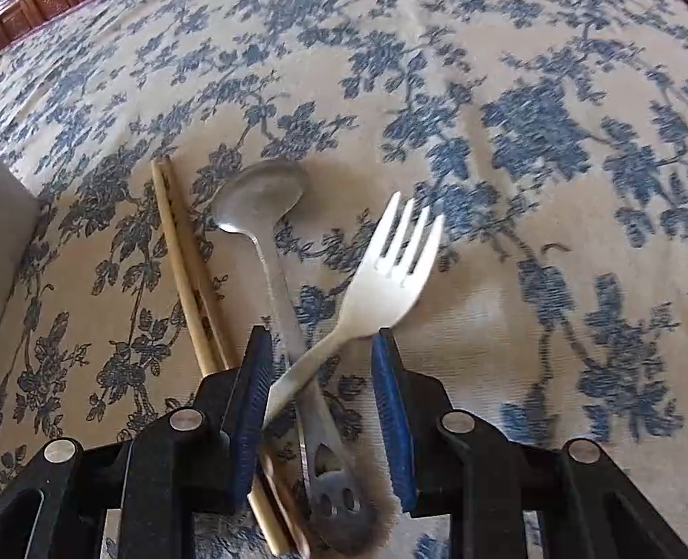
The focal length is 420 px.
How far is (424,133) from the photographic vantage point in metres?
0.179

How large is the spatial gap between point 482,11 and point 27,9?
5.360 ft

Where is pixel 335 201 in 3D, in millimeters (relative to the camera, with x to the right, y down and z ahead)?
(-3, -32, 170)

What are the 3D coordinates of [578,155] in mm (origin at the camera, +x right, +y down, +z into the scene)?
(103, -51, 157)

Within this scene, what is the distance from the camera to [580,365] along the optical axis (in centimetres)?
11.9

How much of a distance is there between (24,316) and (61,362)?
47 mm

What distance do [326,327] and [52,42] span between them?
59.2 cm

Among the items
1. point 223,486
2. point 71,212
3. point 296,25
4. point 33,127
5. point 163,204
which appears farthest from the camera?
point 33,127

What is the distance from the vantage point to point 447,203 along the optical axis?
158 mm

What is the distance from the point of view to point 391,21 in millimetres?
234

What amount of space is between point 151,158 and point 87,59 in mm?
247

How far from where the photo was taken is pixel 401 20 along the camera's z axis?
9.18 inches

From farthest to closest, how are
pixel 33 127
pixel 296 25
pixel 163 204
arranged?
pixel 33 127 → pixel 296 25 → pixel 163 204

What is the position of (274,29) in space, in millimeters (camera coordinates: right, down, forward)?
(-48, -177, 259)

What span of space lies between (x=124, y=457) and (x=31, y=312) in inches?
6.21

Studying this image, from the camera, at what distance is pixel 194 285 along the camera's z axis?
160 mm

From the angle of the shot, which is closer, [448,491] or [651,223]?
[448,491]

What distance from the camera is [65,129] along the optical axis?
0.262m

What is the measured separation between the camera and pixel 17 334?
17.0 cm

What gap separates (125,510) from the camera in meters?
0.055

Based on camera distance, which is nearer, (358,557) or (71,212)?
(358,557)

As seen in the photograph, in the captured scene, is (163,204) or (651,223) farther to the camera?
(163,204)

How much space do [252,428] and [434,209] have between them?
10.9 cm
